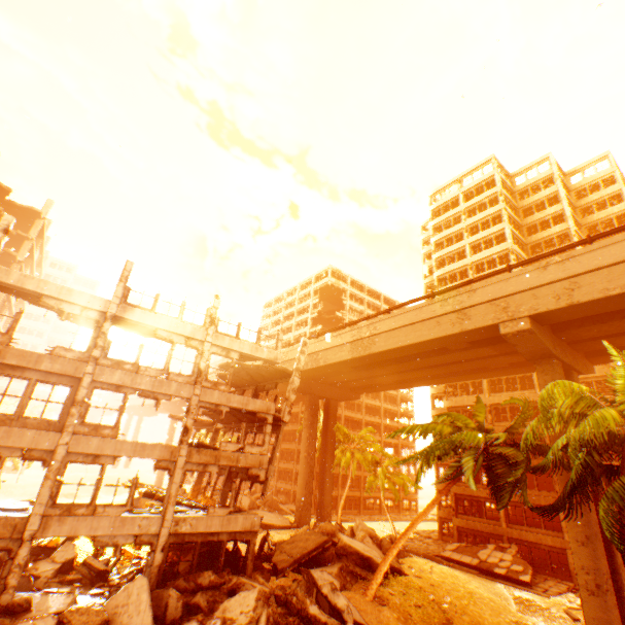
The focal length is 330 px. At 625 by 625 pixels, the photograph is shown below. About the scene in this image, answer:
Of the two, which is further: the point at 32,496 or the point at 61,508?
the point at 32,496

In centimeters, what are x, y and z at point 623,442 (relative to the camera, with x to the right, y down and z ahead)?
(1050, 440, 1132)

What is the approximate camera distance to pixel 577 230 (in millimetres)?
41133

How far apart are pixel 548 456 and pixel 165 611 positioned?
16.5 meters

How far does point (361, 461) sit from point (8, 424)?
3110 centimetres

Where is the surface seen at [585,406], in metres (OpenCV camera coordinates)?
(9.69, 3.35, 11.89)

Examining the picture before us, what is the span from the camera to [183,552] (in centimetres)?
1904

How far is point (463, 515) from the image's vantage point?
34107mm

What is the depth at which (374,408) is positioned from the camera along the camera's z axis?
61.1m

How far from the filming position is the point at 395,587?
18.5 m

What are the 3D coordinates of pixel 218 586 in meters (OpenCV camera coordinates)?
(-4.20, 12.28, 14.54)

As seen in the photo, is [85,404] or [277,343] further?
[277,343]

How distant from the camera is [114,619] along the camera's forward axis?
11484mm

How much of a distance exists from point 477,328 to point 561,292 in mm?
4863

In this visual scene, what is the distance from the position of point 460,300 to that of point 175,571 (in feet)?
74.3

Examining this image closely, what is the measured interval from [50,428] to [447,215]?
1984 inches

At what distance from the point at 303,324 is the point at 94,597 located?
5330 cm

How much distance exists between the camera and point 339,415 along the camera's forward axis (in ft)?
181

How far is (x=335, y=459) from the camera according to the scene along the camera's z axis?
37.2 m

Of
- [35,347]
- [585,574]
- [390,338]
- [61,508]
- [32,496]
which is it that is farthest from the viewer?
[35,347]

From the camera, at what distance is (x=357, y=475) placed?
177 ft

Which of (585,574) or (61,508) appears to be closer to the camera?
(61,508)

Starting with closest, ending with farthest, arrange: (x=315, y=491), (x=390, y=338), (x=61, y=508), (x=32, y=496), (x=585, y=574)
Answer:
(x=61, y=508), (x=585, y=574), (x=390, y=338), (x=315, y=491), (x=32, y=496)
